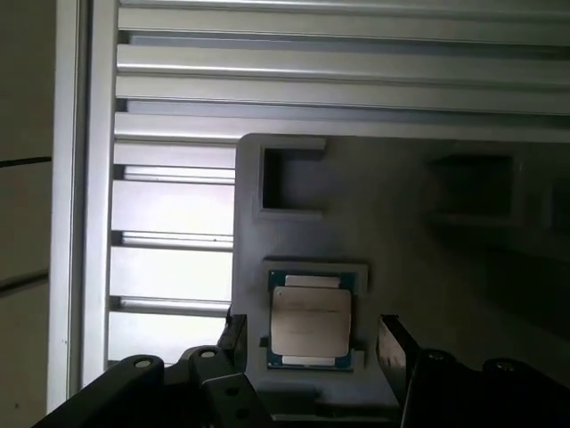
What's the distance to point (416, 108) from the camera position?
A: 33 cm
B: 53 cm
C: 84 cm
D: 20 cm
D: 20 cm
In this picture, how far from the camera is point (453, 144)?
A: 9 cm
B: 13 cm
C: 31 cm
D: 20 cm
D: 20 cm
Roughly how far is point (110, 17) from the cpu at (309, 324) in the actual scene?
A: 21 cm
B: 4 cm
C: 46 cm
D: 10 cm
A: 21 cm
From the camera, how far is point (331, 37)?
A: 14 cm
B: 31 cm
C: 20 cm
C: 20 cm
